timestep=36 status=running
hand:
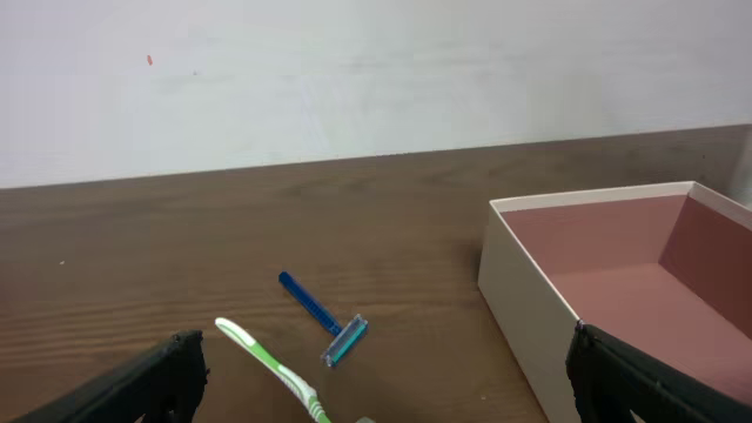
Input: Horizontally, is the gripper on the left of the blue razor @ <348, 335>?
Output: No.
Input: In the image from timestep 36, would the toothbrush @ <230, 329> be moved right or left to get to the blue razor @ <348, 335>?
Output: Right.
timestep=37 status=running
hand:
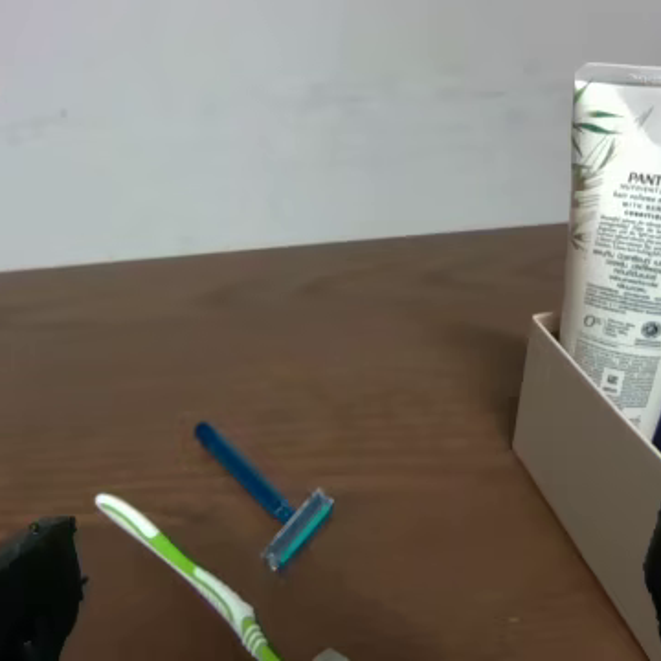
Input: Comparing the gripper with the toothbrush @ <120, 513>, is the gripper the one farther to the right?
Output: Yes.
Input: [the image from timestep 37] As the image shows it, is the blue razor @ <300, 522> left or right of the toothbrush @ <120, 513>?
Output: Right.
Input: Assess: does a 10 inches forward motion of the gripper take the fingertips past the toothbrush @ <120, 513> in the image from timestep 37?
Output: Yes.
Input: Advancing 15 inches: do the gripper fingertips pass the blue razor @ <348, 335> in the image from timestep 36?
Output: Yes.
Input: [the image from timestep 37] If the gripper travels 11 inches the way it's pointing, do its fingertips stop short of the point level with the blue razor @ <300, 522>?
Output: No.
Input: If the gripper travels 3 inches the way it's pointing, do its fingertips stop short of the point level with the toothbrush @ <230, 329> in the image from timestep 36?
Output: Yes.
